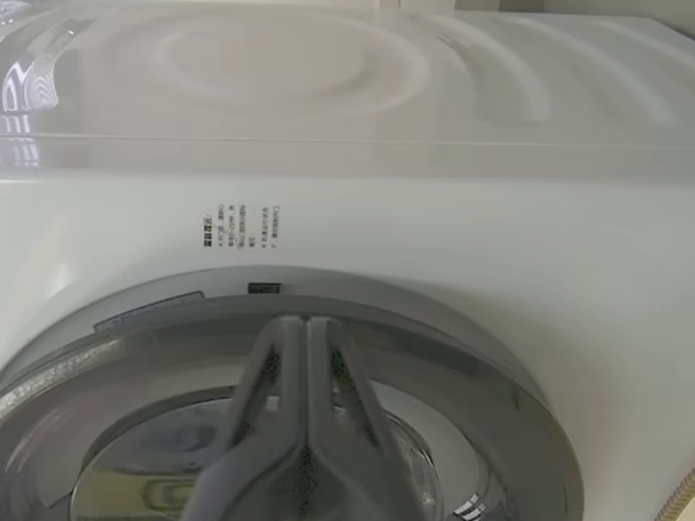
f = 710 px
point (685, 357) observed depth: 48.3 cm
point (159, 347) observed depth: 38.0 cm
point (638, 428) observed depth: 51.7 cm
